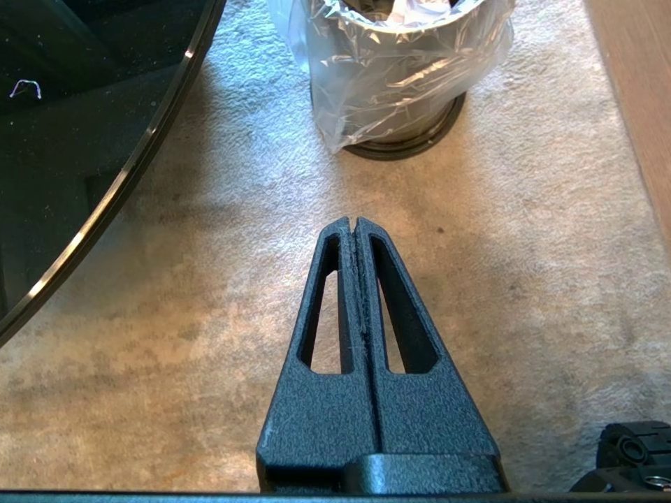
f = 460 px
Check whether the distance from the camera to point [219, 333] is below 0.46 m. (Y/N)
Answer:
N
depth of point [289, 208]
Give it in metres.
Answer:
0.679 m
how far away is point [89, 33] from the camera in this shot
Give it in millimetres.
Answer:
272 mm
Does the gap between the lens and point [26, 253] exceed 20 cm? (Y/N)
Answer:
Y
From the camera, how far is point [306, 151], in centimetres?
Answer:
69.0 cm
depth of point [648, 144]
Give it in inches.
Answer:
26.6 in
